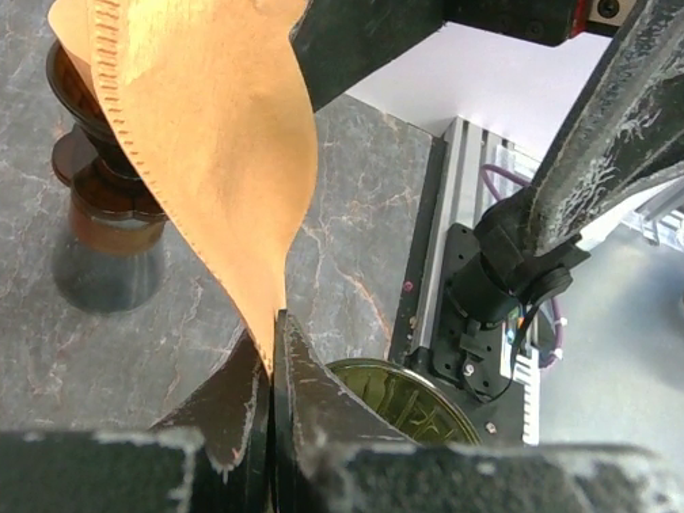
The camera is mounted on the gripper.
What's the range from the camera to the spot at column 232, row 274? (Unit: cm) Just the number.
11.1
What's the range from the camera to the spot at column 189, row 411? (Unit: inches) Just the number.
3.3
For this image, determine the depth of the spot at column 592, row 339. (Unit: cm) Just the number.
66.3
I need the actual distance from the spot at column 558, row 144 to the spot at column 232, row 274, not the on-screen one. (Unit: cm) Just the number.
6.4
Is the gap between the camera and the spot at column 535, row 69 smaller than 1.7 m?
Yes.
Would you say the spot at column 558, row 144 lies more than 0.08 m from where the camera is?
Yes.
